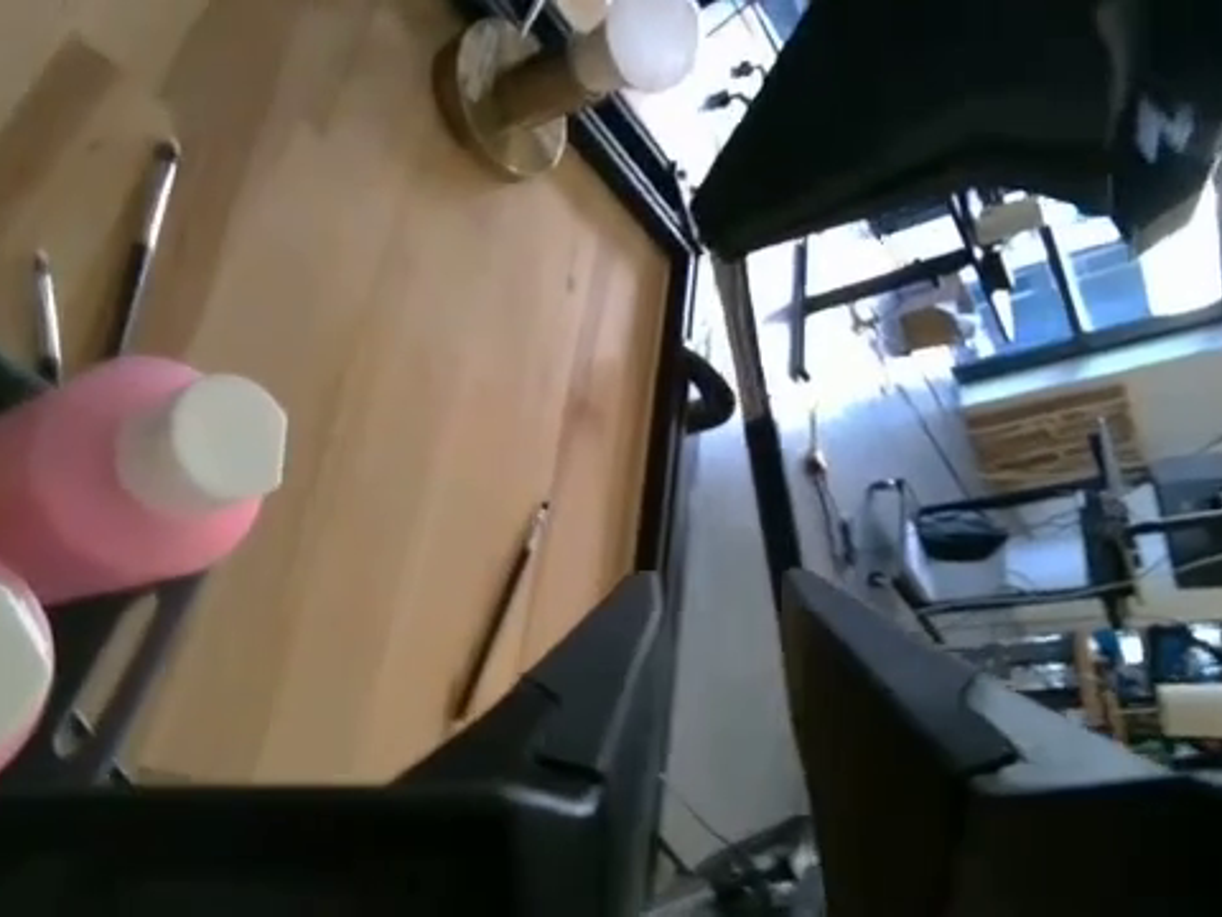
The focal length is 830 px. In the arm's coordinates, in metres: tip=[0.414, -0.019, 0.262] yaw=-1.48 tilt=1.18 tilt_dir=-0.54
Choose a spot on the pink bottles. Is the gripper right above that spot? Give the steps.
Pink bottles: pixel (80, 485)
Spot straight below the gripper: (40, 737)
Gap right in the picture ≈ -0.038 m (as if seen from straight overhead; perspective puts the point's pixel right of the landing spot)
Gap up in the picture ≈ 0.037 m
Picture right, in the arm's axes = (cos(yaw), sin(yaw)) = (cos(-1.48), sin(-1.48)) = (0.091, -0.996)
Picture up, in the arm's axes = (-sin(yaw), cos(yaw)) = (0.996, 0.091)
Move = gap right * picture right + gap up * picture up = -0.038 * (0.091, -0.996) + 0.037 * (0.996, 0.091) = (0.033, 0.041) m
Target = tip + move = (0.414, -0.019) + (0.033, 0.041) = (0.447, 0.022) m
Length of the move = sqrt(0.033^2 + 0.041^2) = 0.053 m
Lined up (within 0.02 m)? 0.053 >= 0.02, so no
